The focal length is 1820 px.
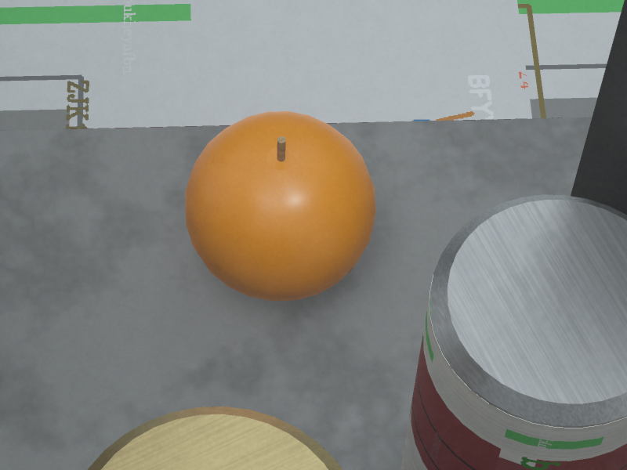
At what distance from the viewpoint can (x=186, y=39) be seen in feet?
2.106

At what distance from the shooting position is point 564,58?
0.642 meters

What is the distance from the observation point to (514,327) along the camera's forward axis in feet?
1.471

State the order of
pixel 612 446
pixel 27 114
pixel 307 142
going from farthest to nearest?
pixel 27 114 → pixel 307 142 → pixel 612 446

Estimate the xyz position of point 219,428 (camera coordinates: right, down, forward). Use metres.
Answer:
(-0.023, 0.047, 0.445)

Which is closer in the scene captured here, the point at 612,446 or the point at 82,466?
the point at 612,446

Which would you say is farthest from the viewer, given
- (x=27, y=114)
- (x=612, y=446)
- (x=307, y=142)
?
(x=27, y=114)

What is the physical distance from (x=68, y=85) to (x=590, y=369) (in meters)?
0.256

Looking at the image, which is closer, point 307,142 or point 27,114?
point 307,142

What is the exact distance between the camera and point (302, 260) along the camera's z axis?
55.1cm

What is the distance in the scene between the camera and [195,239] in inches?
22.22

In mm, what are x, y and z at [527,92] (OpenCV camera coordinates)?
(75, -50, 634)

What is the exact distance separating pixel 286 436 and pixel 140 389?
0.136 meters

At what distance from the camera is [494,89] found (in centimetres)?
63.4

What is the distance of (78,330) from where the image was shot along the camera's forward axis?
582 millimetres

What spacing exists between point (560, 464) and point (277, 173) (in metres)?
0.139

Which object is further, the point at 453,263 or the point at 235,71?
the point at 235,71

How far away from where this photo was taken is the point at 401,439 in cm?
56.5

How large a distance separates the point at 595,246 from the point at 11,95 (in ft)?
0.812

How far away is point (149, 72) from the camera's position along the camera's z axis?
2.081 feet

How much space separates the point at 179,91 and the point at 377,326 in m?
0.113

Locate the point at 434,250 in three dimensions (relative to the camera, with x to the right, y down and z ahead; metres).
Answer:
(0.040, 0.005, 0.601)

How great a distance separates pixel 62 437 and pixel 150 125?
11.9 cm
